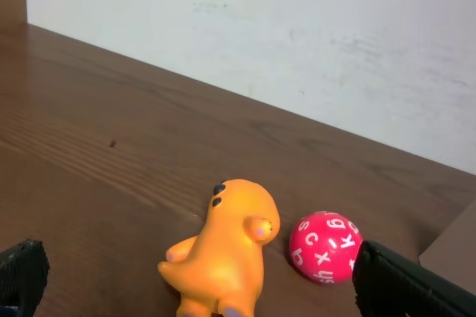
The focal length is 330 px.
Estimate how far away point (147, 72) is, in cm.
61.1
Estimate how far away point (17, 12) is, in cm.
64.9
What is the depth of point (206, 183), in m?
0.388
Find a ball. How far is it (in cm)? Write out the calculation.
Position in the image: (327, 239)
Endpoints: (314, 279), (334, 213)
Span in the image = √((334 − 314)² + (279 − 213)²) = 69 px
True span ≈ 6.2 cm
Depth = focal length × true span ÷ span in the image = 330 × 6.2 ÷ 69 = 29.7 cm
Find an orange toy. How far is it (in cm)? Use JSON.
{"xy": [214, 267], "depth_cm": 22.1}
